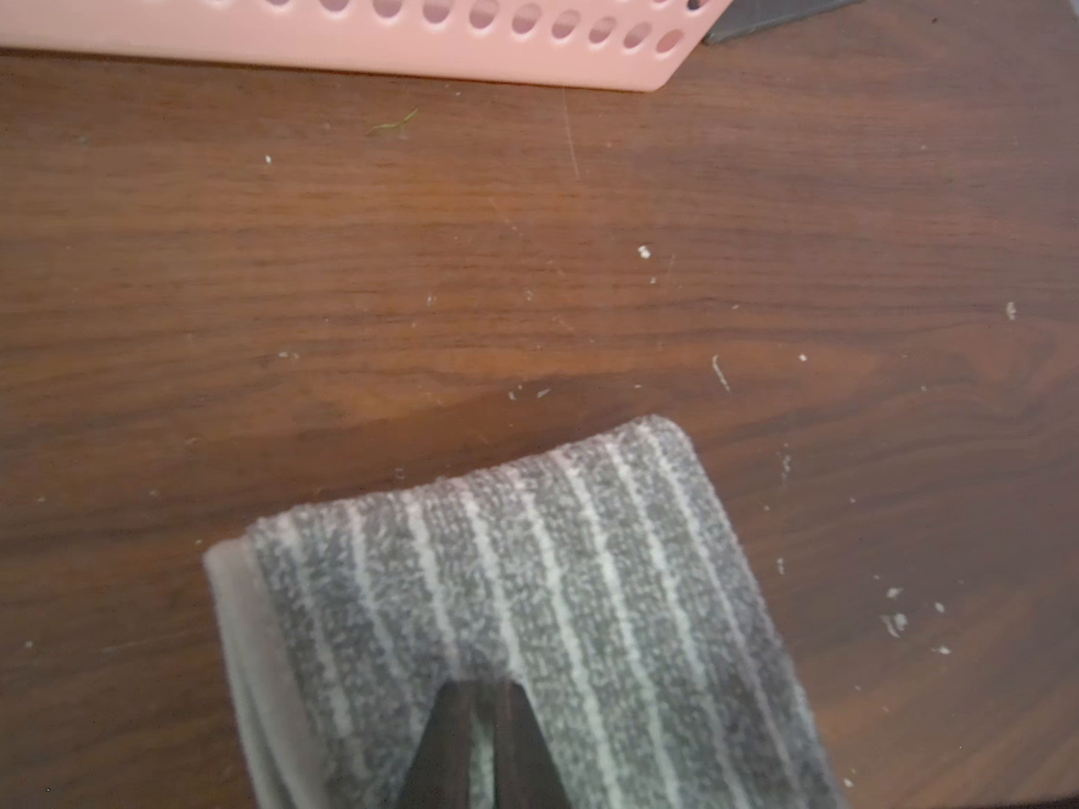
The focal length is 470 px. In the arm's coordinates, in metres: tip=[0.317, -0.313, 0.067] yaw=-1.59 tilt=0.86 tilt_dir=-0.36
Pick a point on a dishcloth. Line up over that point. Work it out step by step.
Dishcloth: pixel (531, 550)
Spot straight below the gripper: (477, 679)
Gap right in the picture ≈ 0.012 m
Gap up in the picture ≈ 0.024 m
Picture right, in the arm's axes = (cos(yaw), sin(yaw)) = (cos(-1.59), sin(-1.59)) = (-0.019, -1.000)
Picture up, in the arm's axes = (-sin(yaw), cos(yaw)) = (1.000, -0.019)
Move = gap right × picture right + gap up × picture up = 0.012 × (-0.019, -1.000) + 0.024 × (1.000, -0.019) = (0.024, -0.012) m
New position = tip + move = (0.317, -0.313) + (0.024, -0.012) = (0.341, -0.325) m
Length of the move = √(0.024² + (-0.012)²) = 0.027 m
Lined up to begin with (within 0.02 m)? 0.027 ≥ 0.02, so no
